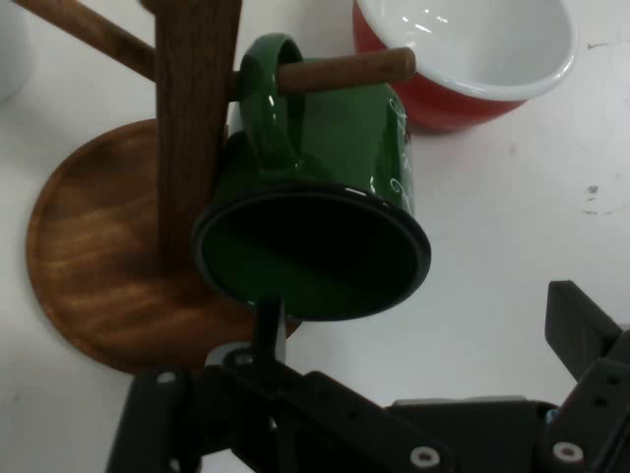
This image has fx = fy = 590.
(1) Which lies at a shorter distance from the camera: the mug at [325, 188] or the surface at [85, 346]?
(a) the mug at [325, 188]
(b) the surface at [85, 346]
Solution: (a)
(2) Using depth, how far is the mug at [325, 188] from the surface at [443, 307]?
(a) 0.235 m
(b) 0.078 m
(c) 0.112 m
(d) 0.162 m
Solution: (d)
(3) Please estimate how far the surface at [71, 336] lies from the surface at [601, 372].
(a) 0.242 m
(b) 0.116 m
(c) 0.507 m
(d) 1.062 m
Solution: (a)
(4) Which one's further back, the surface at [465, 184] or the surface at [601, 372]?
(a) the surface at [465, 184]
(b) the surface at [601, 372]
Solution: (a)
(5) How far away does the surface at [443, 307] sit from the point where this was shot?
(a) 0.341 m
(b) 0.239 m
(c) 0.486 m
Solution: (a)
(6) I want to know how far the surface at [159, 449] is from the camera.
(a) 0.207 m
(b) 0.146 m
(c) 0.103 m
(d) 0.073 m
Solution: (c)
